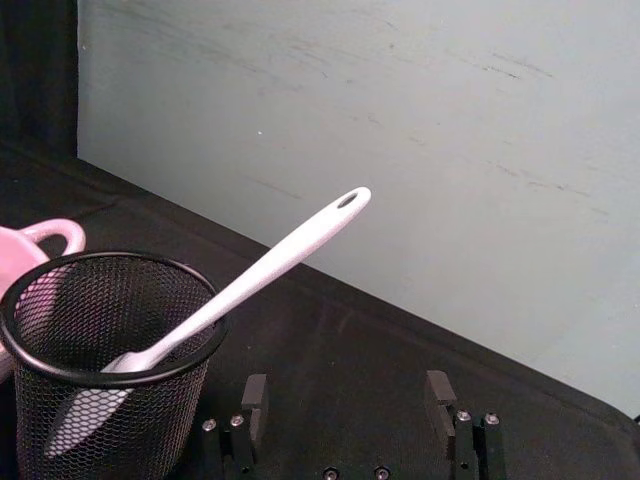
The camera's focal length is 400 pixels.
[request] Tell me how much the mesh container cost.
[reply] Can't tell from the photo.
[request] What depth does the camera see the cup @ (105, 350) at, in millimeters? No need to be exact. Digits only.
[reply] 233
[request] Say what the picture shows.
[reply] A pale spoon-like utensil rests in a black wire-mesh holder beside a partly visible pink item with a handle, in front of a grey panel, with a gripper's black jaws at the bottom.
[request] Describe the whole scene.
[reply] A black mesh container stands on a dark cloth-like surface with a pale, long-handled utensil leaning in it, and part of a pink object with a looped handle shows behind it at the left edge. A scuffed grey panel rises in the background, with something dark at the upper left. The two black jaws of a gripper reach in from the bottom of the view.
